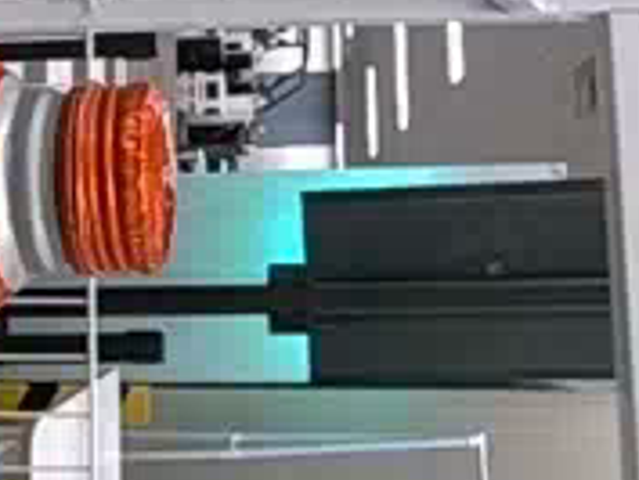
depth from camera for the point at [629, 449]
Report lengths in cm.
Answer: 38.6 cm
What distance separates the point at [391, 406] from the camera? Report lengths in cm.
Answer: 203.7 cm
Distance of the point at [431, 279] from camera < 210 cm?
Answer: yes
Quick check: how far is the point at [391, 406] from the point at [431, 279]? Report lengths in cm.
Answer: 77.2 cm
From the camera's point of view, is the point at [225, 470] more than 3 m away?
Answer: no
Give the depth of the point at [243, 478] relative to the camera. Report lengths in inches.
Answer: 78.8 in
